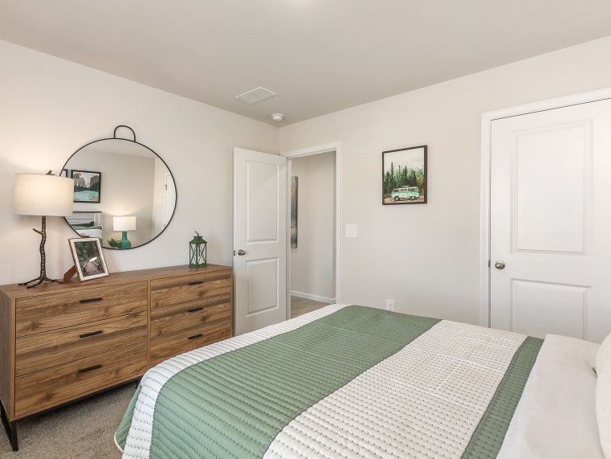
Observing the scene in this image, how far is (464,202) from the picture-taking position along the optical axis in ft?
8.66

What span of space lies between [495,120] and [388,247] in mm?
1359

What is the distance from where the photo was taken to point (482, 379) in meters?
1.15

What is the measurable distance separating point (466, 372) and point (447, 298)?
1639mm

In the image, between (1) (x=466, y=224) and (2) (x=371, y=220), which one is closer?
(1) (x=466, y=224)

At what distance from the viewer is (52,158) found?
2.37 metres

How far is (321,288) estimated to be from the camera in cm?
510

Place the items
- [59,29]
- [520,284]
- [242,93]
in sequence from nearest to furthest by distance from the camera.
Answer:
[59,29], [520,284], [242,93]

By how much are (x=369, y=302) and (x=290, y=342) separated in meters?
1.89

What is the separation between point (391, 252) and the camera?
308cm

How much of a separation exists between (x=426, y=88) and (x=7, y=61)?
10.1 feet

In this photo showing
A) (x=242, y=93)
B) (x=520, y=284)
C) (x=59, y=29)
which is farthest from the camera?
(x=242, y=93)

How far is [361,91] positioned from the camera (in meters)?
2.92

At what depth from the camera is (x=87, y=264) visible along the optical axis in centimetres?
238

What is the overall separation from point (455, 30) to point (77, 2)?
2163 millimetres

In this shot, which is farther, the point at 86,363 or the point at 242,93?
the point at 242,93

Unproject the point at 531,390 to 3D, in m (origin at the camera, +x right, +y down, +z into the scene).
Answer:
(0.68, 0.48, 0.98)

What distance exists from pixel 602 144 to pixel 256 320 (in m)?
3.24

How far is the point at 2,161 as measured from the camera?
218 cm

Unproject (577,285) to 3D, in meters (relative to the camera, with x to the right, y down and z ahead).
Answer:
(1.81, 0.37, 2.17)

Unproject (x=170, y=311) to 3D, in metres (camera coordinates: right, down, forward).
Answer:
(-1.02, 0.62, 2.54)

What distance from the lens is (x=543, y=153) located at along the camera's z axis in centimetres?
227
